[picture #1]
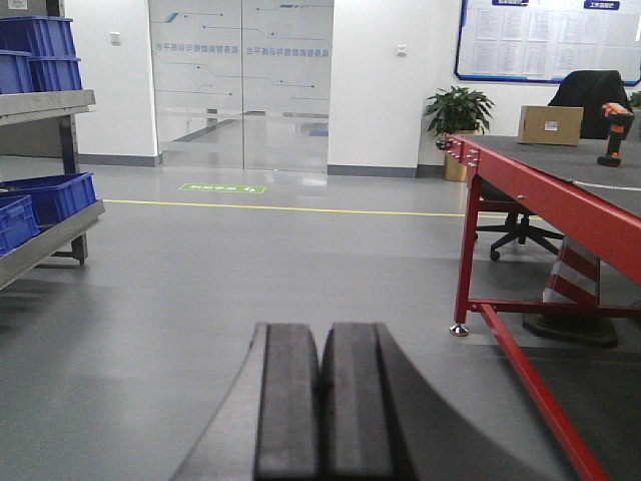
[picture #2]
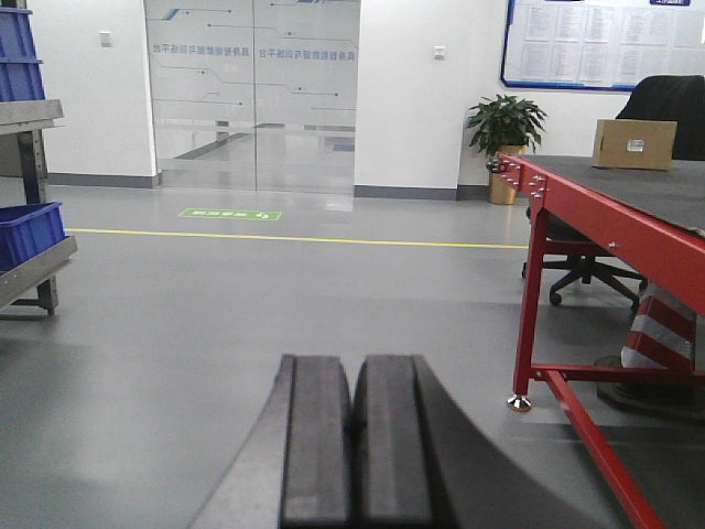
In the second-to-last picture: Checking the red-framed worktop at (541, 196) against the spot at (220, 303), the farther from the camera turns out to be the spot at (220, 303).
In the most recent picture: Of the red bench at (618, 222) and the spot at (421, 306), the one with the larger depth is the spot at (421, 306).
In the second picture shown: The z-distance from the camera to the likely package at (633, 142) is 1.80 m.
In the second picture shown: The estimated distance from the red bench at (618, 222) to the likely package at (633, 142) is 0.76 m.
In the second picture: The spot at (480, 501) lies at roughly 0.07 m from the camera.
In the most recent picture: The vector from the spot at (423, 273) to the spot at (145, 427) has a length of 1.78 m.
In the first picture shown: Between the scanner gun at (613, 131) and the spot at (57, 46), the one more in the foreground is the scanner gun at (613, 131).
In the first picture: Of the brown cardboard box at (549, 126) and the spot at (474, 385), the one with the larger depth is the brown cardboard box at (549, 126).
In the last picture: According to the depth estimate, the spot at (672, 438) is 1.69 m from the camera.
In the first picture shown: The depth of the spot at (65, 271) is 2.57 m.
